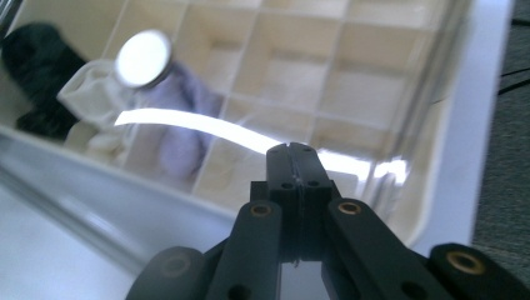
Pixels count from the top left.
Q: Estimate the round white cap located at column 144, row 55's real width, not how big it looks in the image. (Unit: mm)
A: ~37 millimetres
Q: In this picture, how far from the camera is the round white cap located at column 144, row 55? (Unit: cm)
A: ~15.5 centimetres
